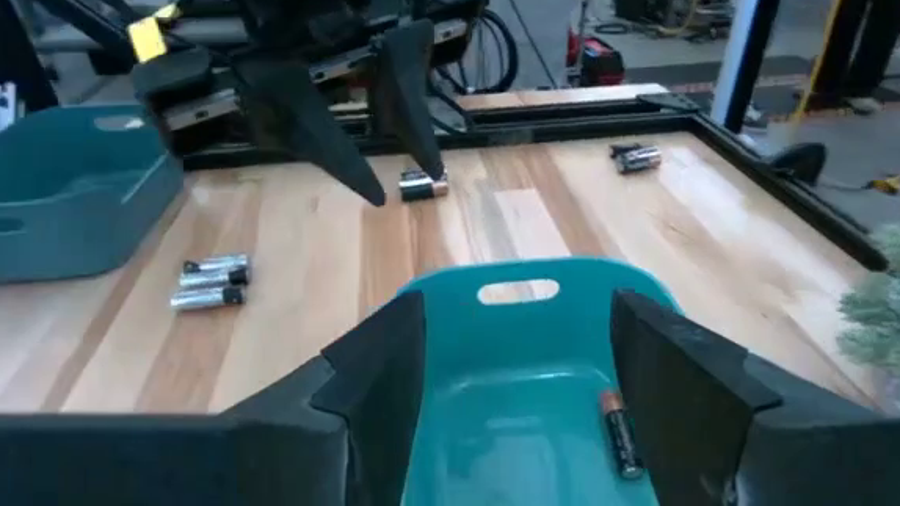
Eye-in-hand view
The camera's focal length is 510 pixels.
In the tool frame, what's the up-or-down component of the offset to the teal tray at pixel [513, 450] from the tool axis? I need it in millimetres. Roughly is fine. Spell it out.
down one hundred fifty-six millimetres
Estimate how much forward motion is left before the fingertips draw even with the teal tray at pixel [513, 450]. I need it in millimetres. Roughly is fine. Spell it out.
one hundred twenty millimetres
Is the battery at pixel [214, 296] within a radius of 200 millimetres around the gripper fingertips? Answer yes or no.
no
